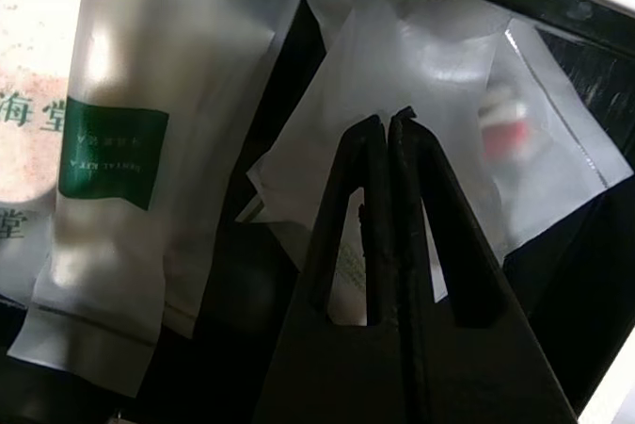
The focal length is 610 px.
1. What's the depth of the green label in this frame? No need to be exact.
From where the picture was taken, the green label is about 16 centimeters away.
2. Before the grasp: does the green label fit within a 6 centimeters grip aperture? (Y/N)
Y
